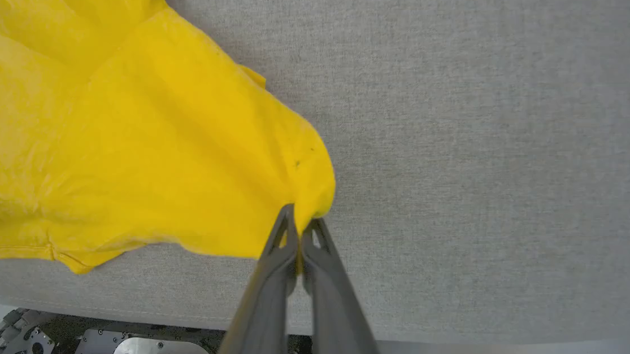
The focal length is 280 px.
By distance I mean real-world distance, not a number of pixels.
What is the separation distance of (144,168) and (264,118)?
0.266 ft

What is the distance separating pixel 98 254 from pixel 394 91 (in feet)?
0.69

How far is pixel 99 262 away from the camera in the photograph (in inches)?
6.92

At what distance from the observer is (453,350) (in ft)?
0.55

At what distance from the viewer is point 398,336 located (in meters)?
0.17

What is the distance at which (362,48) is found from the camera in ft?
0.53

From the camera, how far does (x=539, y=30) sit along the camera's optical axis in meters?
0.16

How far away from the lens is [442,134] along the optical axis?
0.522 ft

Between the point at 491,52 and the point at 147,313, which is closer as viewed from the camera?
the point at 491,52

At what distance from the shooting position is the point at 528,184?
0.16 meters

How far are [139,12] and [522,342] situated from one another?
0.30 meters

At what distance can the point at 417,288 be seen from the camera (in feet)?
0.54

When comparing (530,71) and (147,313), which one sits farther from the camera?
(147,313)

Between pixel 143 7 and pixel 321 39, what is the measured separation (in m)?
0.11

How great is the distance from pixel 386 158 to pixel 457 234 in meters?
0.06

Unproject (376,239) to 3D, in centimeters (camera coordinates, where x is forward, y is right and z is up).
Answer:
(16.5, 3.5, -3.6)

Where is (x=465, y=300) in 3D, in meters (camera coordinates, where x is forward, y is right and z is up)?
(0.164, 0.087, -0.071)

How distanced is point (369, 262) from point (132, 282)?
0.522ft

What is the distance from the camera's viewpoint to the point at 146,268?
18.0 cm

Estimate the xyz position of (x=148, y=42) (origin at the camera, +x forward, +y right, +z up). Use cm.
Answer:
(15.6, -9.8, 7.9)
